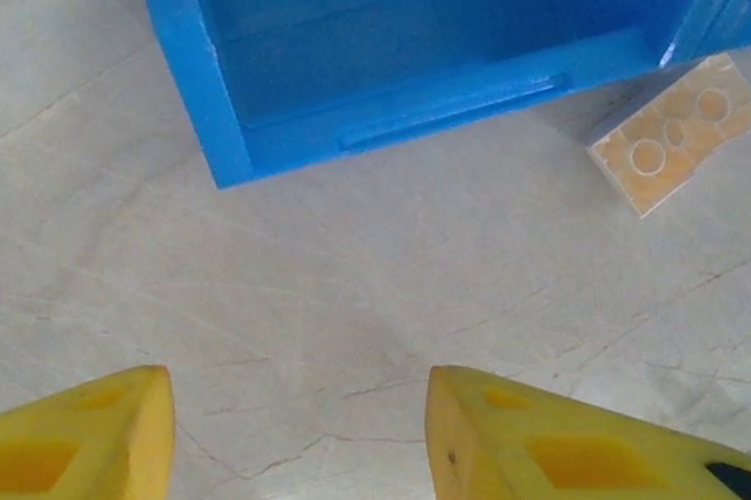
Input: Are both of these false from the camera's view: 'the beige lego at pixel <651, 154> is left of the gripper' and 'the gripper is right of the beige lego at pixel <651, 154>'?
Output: yes
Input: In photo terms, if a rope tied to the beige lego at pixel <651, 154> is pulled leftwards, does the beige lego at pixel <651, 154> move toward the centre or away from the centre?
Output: toward the centre
